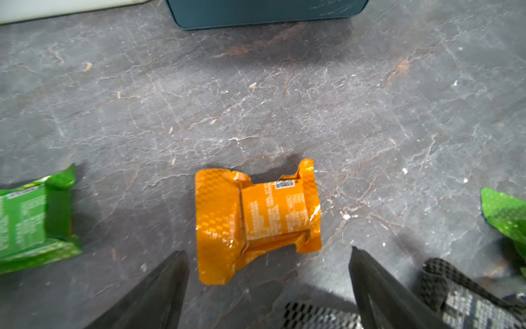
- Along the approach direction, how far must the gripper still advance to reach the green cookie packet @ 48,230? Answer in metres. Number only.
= 0.015
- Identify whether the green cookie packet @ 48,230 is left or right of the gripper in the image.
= left
